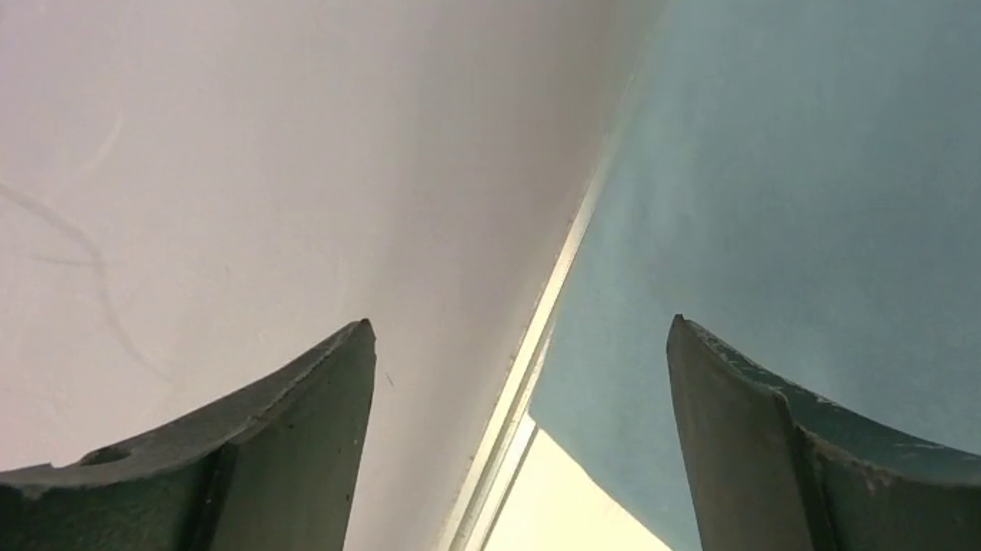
Along the approach vector, what's the offset from the TCP to the grey-blue cloth at 858,172 in centimetres?
About 7.1 cm.

Does the end effector have to travel left to line up with the grey-blue cloth at 858,172?
Nope

